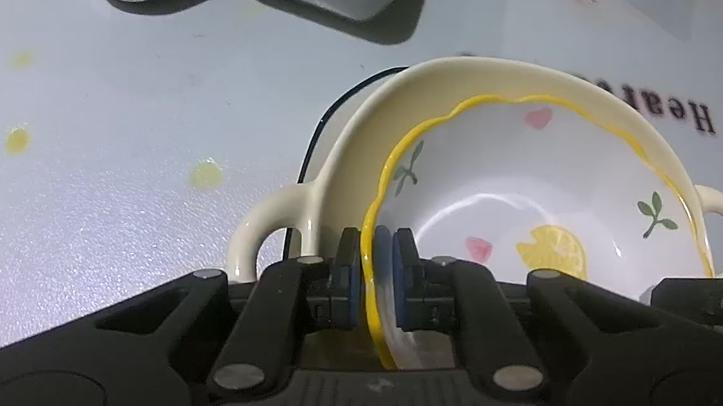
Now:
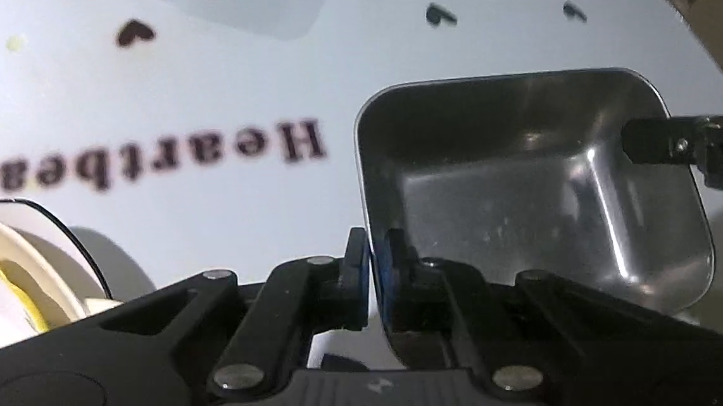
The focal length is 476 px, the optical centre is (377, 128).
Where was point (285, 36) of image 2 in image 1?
[681, 38]
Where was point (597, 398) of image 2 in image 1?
on the gripper
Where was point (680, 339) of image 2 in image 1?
on the gripper
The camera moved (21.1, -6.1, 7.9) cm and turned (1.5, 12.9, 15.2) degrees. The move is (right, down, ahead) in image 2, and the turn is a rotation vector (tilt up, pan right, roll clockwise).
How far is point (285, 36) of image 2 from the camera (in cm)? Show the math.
In image 1: (681, 38)
Lens distortion: too large to triangulate
Depth: about 31.1 cm
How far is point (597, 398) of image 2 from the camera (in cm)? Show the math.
In image 1: it moves with the camera, so can't triangulate
Depth: about 5.1 cm
